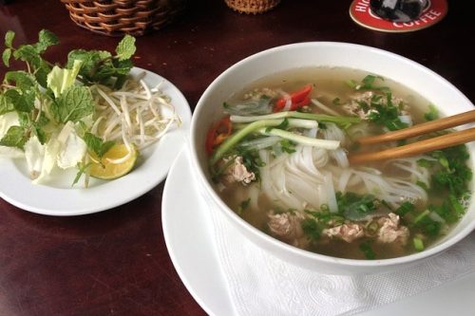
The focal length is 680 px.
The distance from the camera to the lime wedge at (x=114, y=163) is 50.5 cm.
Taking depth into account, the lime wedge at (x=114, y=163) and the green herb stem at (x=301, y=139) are 14.6 cm apart.
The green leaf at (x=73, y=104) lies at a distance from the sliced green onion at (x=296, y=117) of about 17.0 cm.
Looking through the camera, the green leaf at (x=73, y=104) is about 51.0 cm away.
